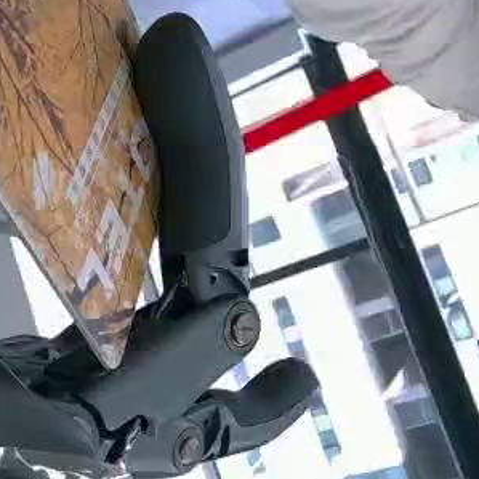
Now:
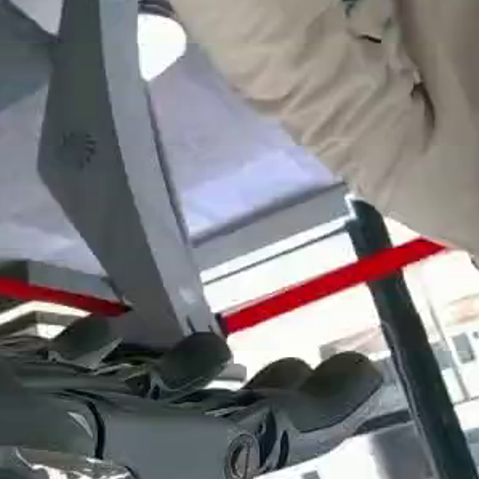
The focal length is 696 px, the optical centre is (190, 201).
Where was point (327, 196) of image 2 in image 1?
[281, 31]
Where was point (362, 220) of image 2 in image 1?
[316, 54]
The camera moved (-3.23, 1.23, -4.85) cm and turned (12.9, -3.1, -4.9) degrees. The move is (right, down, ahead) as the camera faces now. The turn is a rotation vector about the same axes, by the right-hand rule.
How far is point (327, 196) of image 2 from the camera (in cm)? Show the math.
In image 1: (281, 31)
Lens distortion: small
With the camera's turn undone = (281, 31) rotated by (-12.9, 3.1, 4.9) degrees = (324, 200)
Disparity in y = 200 - 196 = 4 px, too small to triangulate
Estimated depth ~ 357.0 cm
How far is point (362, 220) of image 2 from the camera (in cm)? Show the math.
In image 1: (316, 54)
Lens distortion: small
With the camera's turn undone = (316, 54) rotated by (-12.9, 3.1, 4.9) degrees = (358, 225)
Disparity in y = 225 - 220 = 5 px, too small to triangulate
Estimated depth ~ 359.1 cm
